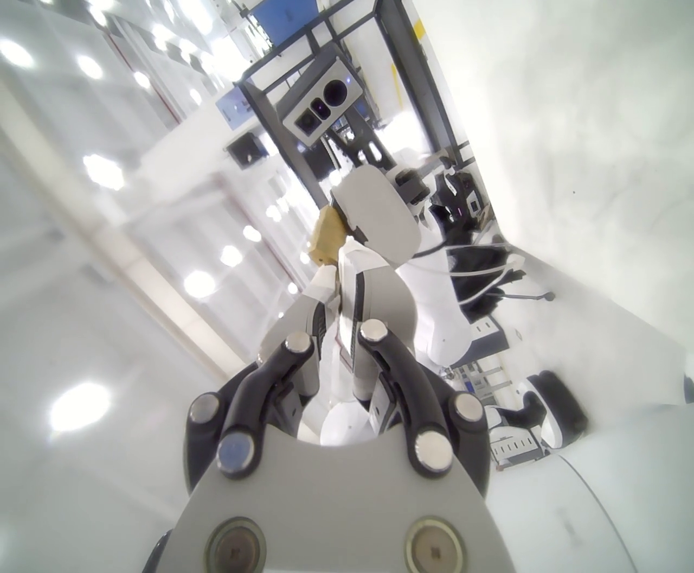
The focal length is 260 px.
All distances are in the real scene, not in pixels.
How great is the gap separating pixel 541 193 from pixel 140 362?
12.862 feet

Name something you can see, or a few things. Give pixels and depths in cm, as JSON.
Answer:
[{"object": "padlock", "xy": [326, 237], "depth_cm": 13.4}]

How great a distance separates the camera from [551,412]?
96.94 inches

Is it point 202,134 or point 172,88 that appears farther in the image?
point 172,88

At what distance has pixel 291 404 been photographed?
0.08 metres

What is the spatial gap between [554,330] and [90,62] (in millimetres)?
6684

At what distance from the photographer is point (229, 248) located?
475.8cm

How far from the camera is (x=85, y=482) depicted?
86.53 inches

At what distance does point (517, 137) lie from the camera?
1.166ft

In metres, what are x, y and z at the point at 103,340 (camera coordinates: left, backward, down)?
(2.602, -2.724, 0.707)

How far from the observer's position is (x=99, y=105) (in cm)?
335.5

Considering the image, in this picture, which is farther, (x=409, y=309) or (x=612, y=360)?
(x=612, y=360)

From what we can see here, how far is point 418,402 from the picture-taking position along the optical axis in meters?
0.07

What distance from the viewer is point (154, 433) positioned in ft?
9.45

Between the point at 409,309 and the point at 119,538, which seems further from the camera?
the point at 119,538

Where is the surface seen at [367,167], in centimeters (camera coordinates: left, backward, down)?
(-1.5, -14.6, -6.1)

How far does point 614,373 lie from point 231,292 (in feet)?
15.52

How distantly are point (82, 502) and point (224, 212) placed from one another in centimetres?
435.3
